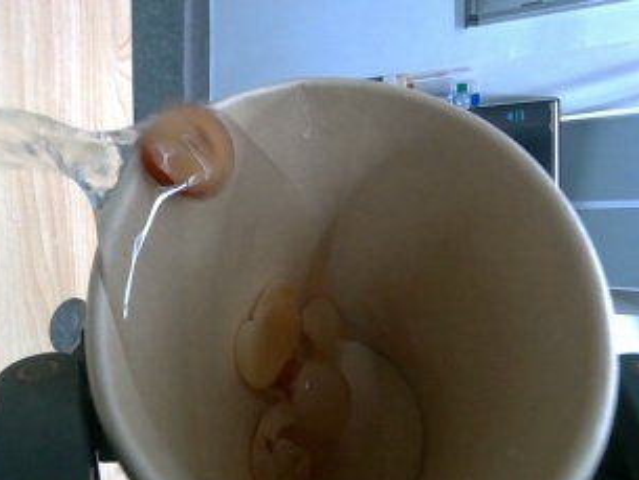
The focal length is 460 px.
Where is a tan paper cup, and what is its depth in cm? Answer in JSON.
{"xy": [386, 204], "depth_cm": 10.4}
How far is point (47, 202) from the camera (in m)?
0.370
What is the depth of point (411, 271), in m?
0.111
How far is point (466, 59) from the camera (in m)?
1.279
